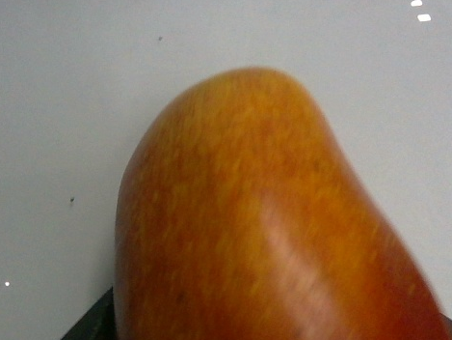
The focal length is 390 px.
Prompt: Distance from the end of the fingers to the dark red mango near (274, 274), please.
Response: 4.3 cm

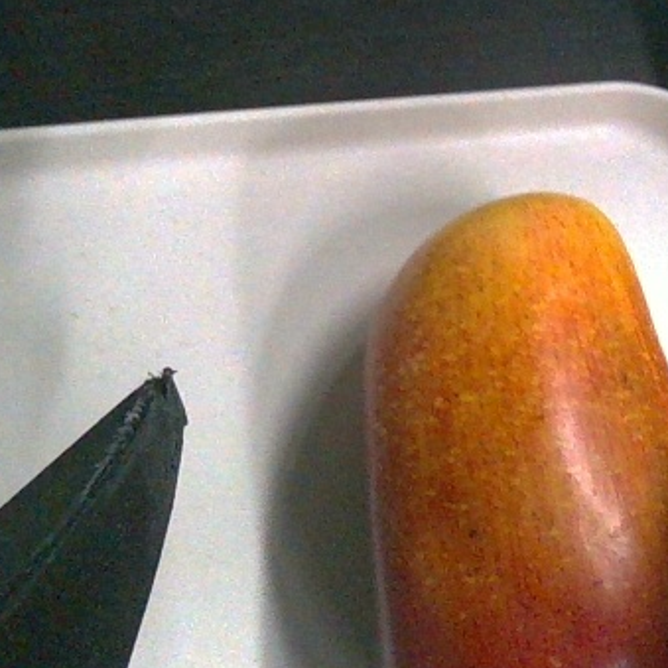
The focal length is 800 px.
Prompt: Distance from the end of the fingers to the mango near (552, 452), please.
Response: 1.8 cm

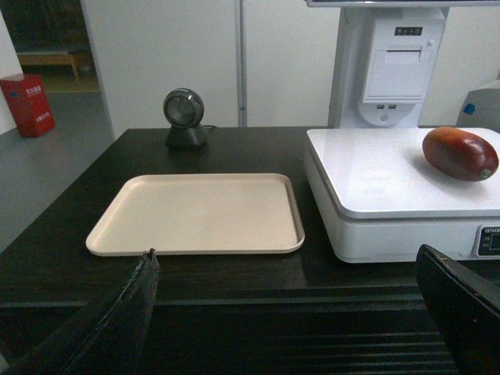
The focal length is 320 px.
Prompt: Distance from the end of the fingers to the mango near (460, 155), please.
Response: 37.9 cm

